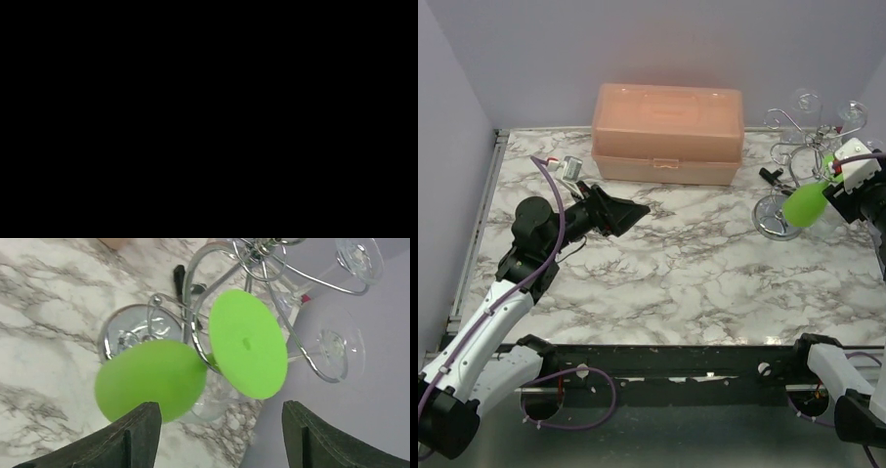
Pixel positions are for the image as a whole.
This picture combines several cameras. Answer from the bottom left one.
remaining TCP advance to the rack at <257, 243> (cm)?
15.5 cm more.

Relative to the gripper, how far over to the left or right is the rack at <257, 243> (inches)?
My estimate is 1.0 in right.

